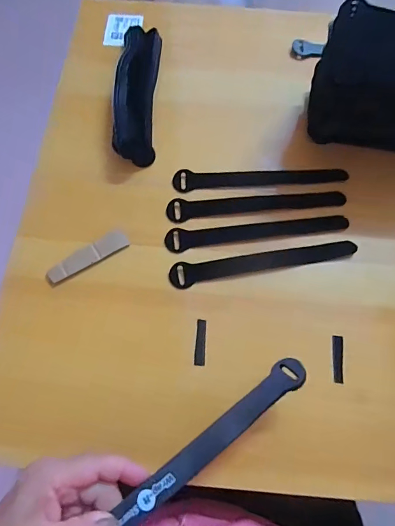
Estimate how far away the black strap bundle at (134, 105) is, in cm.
45.6
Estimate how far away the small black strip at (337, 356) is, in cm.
36.1
